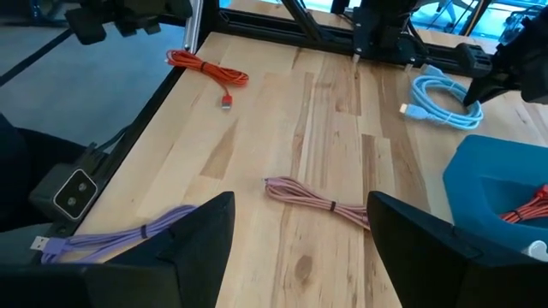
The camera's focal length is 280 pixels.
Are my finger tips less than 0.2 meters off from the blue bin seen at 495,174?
No
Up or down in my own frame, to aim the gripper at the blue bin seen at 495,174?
Down
